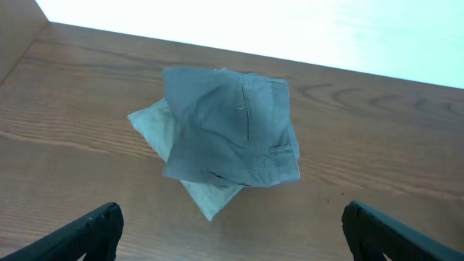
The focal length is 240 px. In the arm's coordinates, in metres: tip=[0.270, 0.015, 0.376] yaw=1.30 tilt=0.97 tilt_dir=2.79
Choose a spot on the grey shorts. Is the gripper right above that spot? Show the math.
Grey shorts: at (235, 145)
Going straight down, the gripper lands at: (206, 249)
Gap right in the picture ~ 0.041 m
Gap up in the picture ~ 0.172 m
Picture right, in the arm's axes = (cos(yaw), sin(yaw)) = (cos(1.30), sin(1.30)) = (0.267, 0.964)
Picture up, in the arm's axes = (-sin(yaw), cos(yaw)) = (-0.964, 0.267)
Move = gap right * picture right + gap up * picture up = 0.041 * (0.267, 0.964) + 0.172 * (-0.964, 0.267) = (-0.155, 0.085) m
Goal = tip + move = (0.270, 0.015) + (-0.155, 0.085) = (0.115, 0.100) m
Distance to move = sqrt((-0.155)**2 + 0.085**2) = 0.177 m
Lined up (within 0.02 m)? 0.177 >= 0.02, so no
